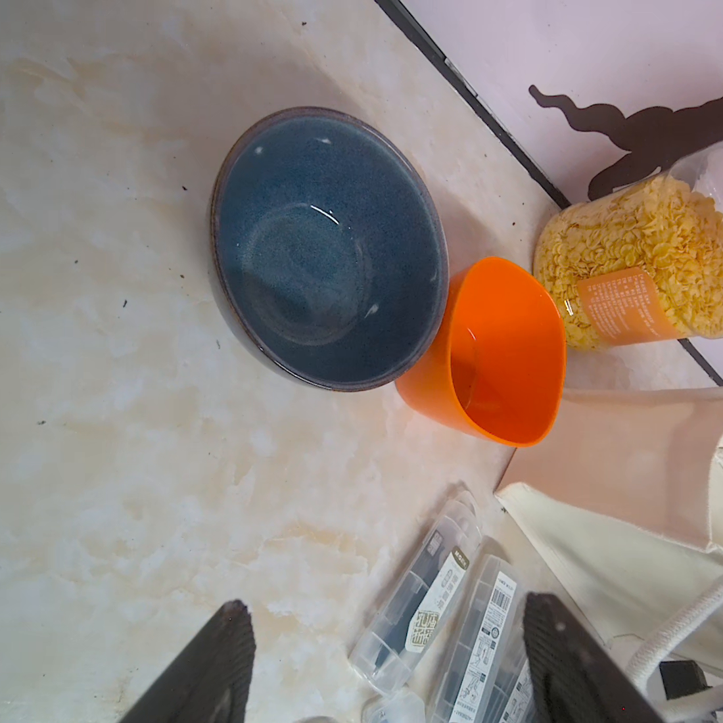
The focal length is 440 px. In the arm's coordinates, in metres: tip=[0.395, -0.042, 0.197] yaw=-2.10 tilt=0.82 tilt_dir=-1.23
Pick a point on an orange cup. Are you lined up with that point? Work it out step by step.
Orange cup: at (486, 379)
Going straight down, the gripper lands at: (198, 516)
Gap right in the image ≈ 0.215 m
Gap up in the image ≈ 0.084 m
Image right, in the arm's axes = (cos(yaw), sin(yaw)) = (cos(-2.10), sin(-2.10)) = (-0.505, -0.863)
Image up, in the arm's axes = (-sin(yaw), cos(yaw)) = (0.863, -0.505)
Move = gap right × image right + gap up × image up = 0.215 × (-0.505, -0.863) + 0.084 × (0.863, -0.505) = (-0.036, -0.228) m
Goal = tip + move = (0.395, -0.042) + (-0.036, -0.228) = (0.359, -0.270) m
Distance to move = √((-0.036)² + (-0.228)²) = 0.231 m
Lined up (within 0.02 m)? 0.231 ≥ 0.02, so no
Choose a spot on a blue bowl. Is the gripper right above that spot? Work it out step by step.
Blue bowl: at (328, 236)
Going straight down, the gripper lands at: (198, 516)
Gap right in the image ≈ 0.069 m
Gap up in the image ≈ 0.161 m
Image right, in the arm's axes = (cos(yaw), sin(yaw)) = (cos(-2.10), sin(-2.10)) = (-0.505, -0.863)
Image up, in the arm's axes = (-sin(yaw), cos(yaw)) = (0.863, -0.505)
Move = gap right × image right + gap up × image up = 0.069 × (-0.505, -0.863) + 0.161 × (0.863, -0.505) = (0.104, -0.141) m
Goal = tip + move = (0.395, -0.042) + (0.104, -0.141) = (0.499, -0.183) m
Distance to move = √(0.104² + (-0.141)²) = 0.175 m
Lined up (within 0.02 m)? 0.175 ≥ 0.02, so no
